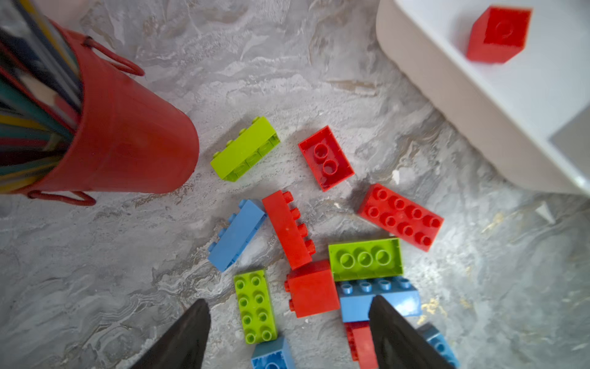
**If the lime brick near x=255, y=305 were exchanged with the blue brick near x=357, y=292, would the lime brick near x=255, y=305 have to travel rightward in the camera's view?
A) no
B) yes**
B

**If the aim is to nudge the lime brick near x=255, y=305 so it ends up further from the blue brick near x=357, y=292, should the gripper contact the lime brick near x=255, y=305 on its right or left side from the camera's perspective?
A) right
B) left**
A

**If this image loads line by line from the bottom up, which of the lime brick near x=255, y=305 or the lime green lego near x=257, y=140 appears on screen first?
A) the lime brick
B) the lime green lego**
A

